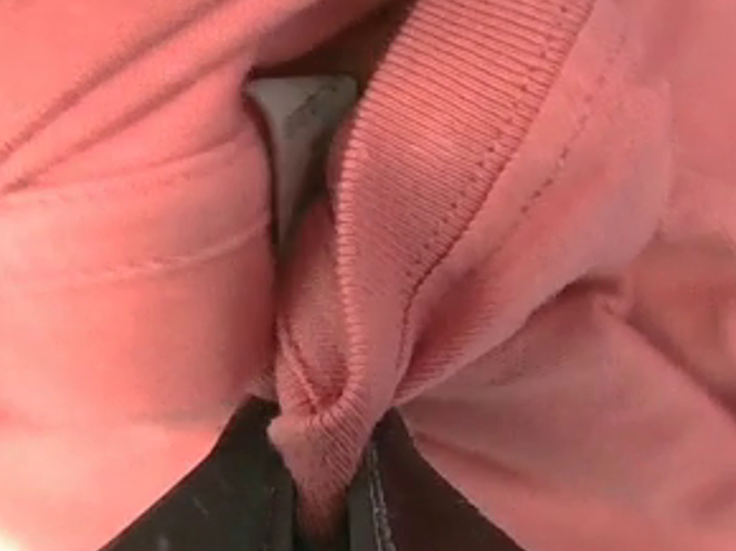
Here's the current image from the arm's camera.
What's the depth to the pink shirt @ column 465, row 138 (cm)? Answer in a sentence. The camera is 11.8 centimeters from the pink shirt @ column 465, row 138.
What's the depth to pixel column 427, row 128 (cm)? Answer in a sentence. The camera is 11.7 centimeters from pixel column 427, row 128.
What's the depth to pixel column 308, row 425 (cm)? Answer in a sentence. The camera is 11.2 centimeters from pixel column 308, row 425.
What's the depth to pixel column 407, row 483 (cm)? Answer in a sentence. The camera is 10.0 centimeters from pixel column 407, row 483.
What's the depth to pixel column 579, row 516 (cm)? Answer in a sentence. The camera is 17.9 centimeters from pixel column 579, row 516.
